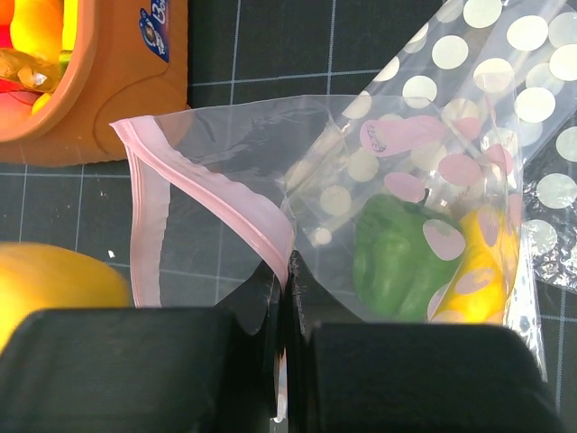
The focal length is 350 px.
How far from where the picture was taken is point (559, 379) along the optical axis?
0.928 ft

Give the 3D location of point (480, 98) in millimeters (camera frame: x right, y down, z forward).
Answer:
(163, -100, 299)

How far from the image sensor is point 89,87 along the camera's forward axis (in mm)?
256

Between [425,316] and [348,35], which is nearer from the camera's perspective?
[425,316]

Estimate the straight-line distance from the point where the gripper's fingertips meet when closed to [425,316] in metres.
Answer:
0.146

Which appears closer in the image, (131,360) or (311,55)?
(131,360)

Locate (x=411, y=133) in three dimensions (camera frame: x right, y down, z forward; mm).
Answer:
(107, -72, 311)

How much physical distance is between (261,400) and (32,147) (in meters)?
0.326

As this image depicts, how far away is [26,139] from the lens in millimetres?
256

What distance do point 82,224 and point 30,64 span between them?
0.708 ft

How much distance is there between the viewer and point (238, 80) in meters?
0.385

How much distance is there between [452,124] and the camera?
0.995ft

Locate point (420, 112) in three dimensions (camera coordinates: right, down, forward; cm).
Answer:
(11.6, -9.2, 31.2)

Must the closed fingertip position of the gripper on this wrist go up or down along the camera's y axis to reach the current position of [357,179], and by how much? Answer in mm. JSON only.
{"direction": "up", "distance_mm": 51}

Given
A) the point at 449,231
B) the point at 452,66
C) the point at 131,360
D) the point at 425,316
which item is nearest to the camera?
the point at 131,360

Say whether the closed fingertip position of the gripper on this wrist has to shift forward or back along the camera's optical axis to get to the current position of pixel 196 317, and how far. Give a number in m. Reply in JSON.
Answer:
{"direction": "back", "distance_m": 0.116}

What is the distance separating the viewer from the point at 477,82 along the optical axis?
0.300 m

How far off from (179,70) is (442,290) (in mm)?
314

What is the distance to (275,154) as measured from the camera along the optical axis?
0.357 m

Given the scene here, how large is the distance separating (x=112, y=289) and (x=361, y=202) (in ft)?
0.766

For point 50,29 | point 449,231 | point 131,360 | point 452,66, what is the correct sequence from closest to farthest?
point 131,360, point 449,231, point 452,66, point 50,29

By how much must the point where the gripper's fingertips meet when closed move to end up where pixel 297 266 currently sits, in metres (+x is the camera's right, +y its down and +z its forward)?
(0.005, -0.001, -0.032)

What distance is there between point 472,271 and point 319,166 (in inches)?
6.30

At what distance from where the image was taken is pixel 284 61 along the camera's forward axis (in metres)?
0.370

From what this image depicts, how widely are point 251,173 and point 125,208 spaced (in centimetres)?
17.4

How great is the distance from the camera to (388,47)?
33.7 centimetres

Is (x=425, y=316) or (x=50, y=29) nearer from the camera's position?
(x=425, y=316)
